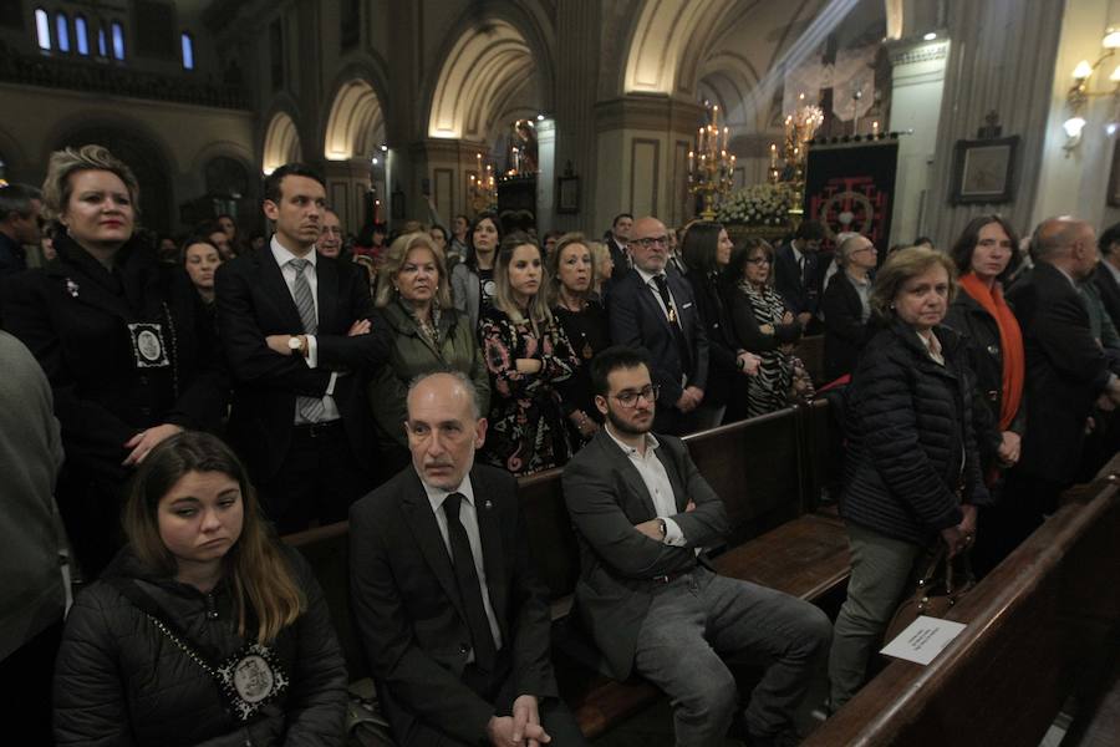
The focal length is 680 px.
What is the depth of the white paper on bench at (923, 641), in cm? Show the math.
Endpoints: (881, 652), (966, 625)
Real size: about 21.4 cm
Apparent size = sqrt((966 - 881)^2 + (652 - 625)^2) = 89 px
Distance from the camera = focal length * real size / apparent size = 680 * 21.4 / 89 = 163.5 cm
